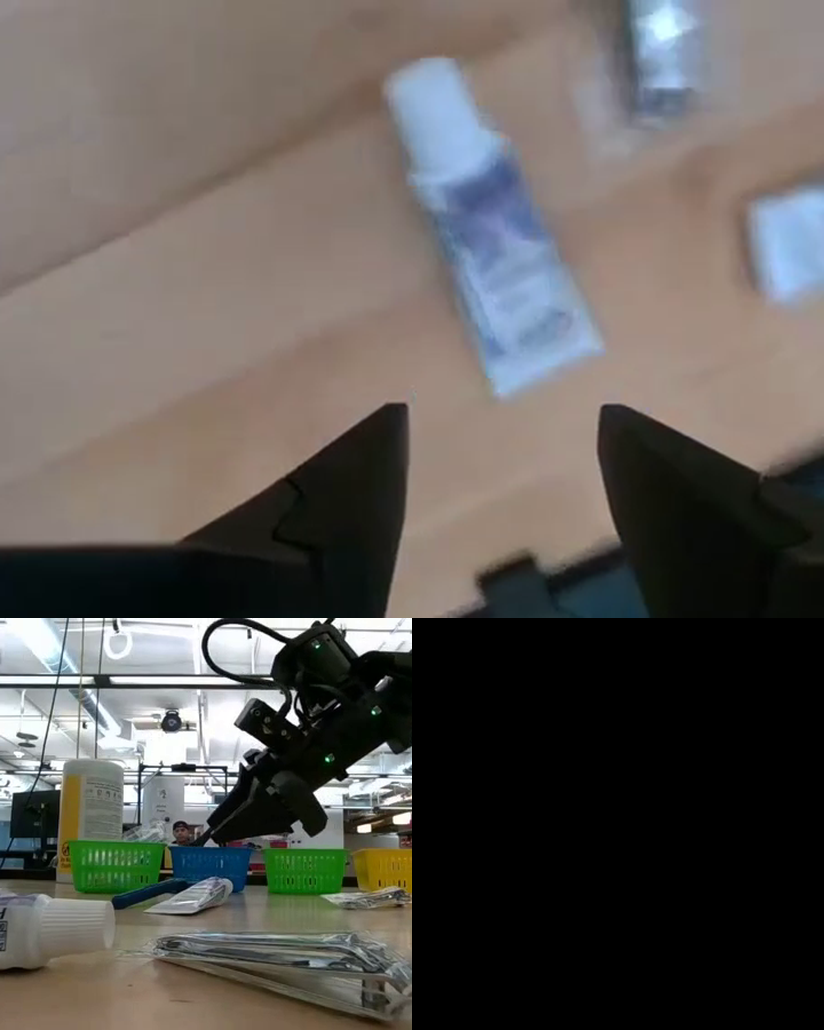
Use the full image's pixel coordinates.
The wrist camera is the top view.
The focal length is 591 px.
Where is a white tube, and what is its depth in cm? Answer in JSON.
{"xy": [490, 257], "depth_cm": 15.3}
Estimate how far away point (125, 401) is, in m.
0.166
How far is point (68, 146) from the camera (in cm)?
12.8
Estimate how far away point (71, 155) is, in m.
0.130
